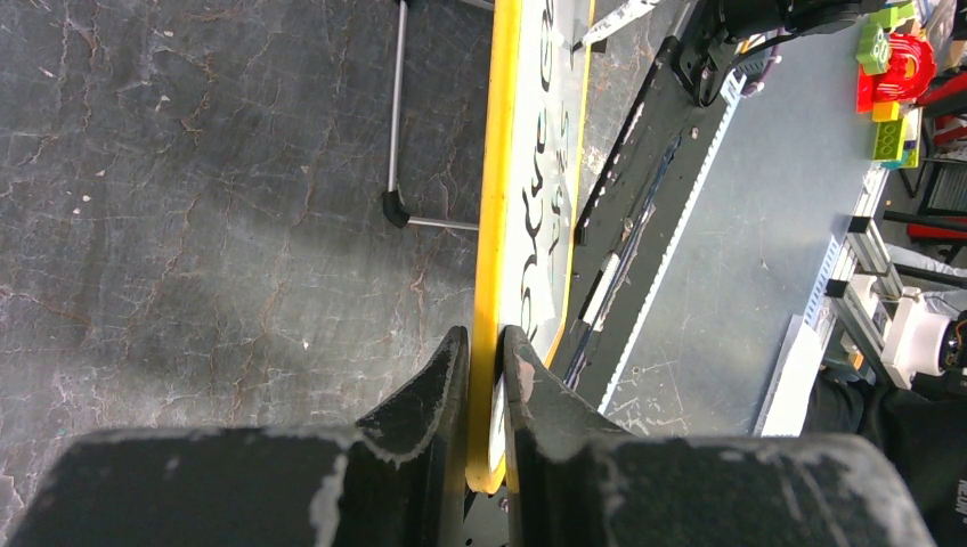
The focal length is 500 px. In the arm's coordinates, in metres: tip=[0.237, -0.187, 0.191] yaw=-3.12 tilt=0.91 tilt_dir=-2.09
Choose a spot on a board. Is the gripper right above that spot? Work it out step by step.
Board: pixel (525, 40)
Going straight down, the gripper lands at: (321, 271)
Error right in the picture ≈ 0.002 m
Error up in the picture ≈ 0.081 m
Picture right, in the arm's axes = (cos(yaw), sin(yaw)) = (cos(-3.12), sin(-3.12)) = (-1.000, -0.022)
Picture up, in the arm's axes = (-sin(yaw), cos(yaw)) = (0.022, -1.000)
Move = error right × picture right + error up × picture up = 0.002 × (-1.000, -0.022) + 0.081 × (0.022, -1.000) = (0.000, -0.081) m
Goal = tip + move = (0.237, -0.187) + (0.000, -0.081) = (0.237, -0.268) m
Length of the move = √(0.000² + (-0.081)²) = 0.081 m
Lined up (within 0.02 m)? 0.081 ≥ 0.02, so no
